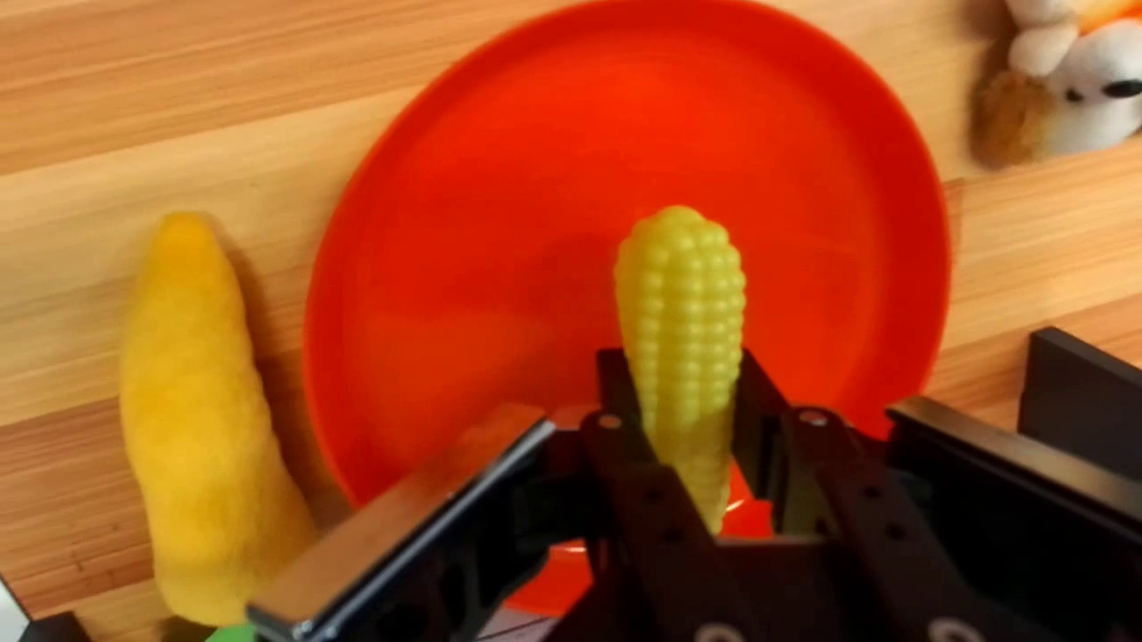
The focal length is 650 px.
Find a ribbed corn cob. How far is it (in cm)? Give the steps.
Pixel: (680, 279)
Opposite edges: (630, 370), (738, 370)
Apparent size = 738 − 630 = 108 px
Actual size ≈ 2.4 cm
Depth = focal length × actual size ÷ apparent size = 650 × 2.4 ÷ 108 = 14.4 cm
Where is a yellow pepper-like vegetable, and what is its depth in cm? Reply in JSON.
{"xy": [227, 514], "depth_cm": 17.1}
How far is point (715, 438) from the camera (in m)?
0.147
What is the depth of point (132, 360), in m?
0.162
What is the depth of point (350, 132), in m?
0.179
